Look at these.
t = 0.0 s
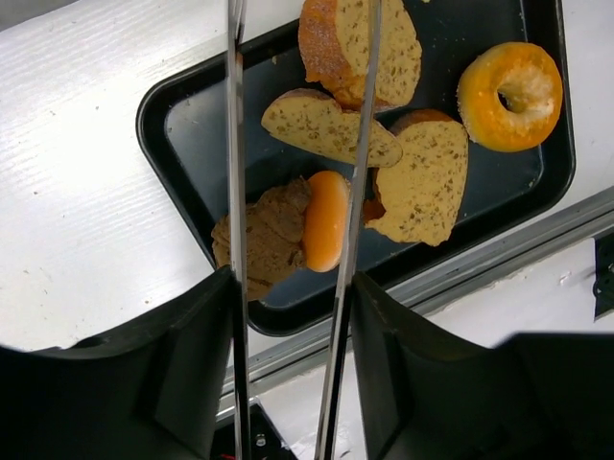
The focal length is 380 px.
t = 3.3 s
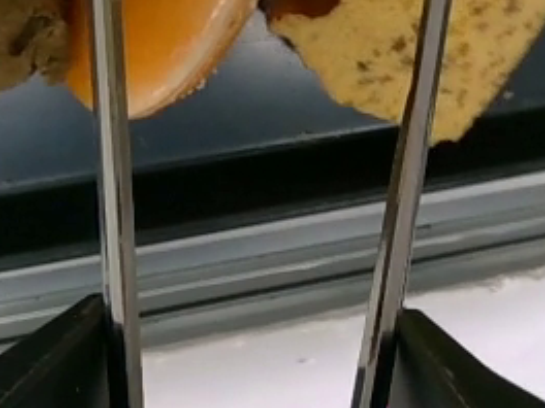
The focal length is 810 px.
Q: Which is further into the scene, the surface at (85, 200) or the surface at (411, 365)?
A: surface at (85, 200)
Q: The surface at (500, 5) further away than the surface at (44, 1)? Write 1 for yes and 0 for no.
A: 1
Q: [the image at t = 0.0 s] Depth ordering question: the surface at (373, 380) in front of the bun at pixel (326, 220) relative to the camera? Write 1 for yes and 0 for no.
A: 1
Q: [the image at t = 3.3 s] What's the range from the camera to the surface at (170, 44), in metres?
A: 0.204
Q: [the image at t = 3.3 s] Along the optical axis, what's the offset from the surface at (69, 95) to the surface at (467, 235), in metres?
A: 0.100
